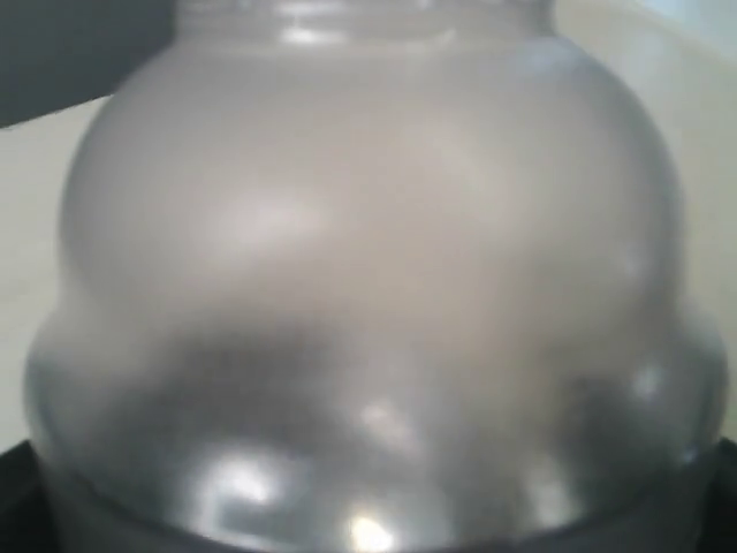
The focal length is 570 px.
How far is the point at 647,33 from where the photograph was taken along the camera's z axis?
64.6cm

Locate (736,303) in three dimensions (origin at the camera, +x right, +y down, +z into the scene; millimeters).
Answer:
(247, 35, 383)

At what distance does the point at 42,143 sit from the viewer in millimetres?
461

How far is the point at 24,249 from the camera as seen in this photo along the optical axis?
0.385 m

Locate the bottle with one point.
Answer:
(369,289)

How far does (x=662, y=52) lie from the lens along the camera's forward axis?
0.638 m

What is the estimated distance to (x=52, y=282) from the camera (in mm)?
369

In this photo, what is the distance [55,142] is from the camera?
0.463 metres

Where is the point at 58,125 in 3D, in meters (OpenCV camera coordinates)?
(-0.256, -0.105, 0.476)

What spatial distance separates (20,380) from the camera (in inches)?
12.56

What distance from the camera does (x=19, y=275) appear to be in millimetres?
370
